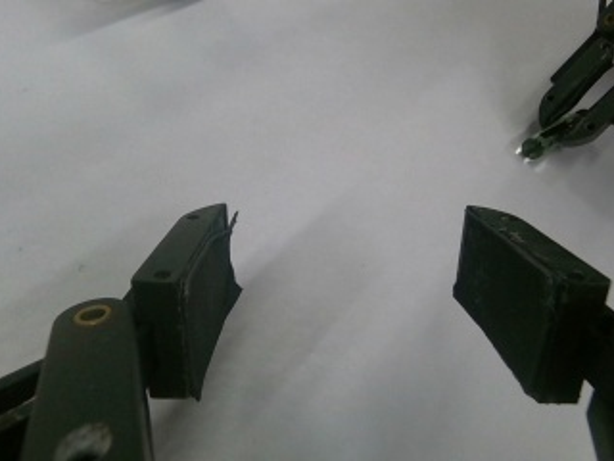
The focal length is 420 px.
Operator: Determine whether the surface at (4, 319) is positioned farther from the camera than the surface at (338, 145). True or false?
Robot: False.
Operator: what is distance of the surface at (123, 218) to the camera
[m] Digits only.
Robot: 0.126
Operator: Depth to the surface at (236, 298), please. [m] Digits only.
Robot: 0.124
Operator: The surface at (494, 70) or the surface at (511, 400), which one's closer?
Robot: surface at (511, 400)
